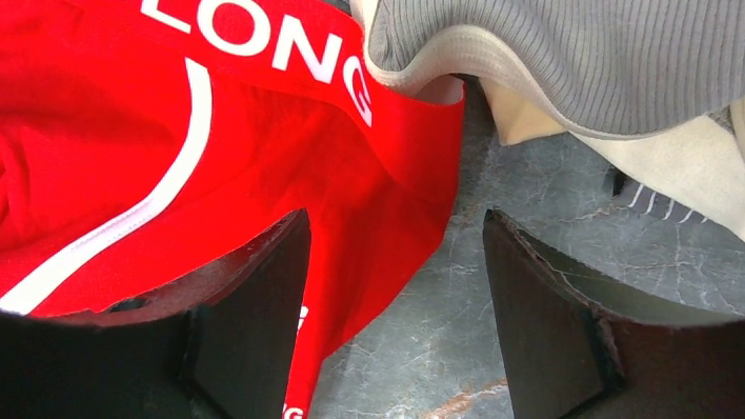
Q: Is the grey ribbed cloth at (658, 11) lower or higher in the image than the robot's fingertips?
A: higher
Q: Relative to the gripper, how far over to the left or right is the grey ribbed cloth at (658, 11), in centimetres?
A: 5.3 right
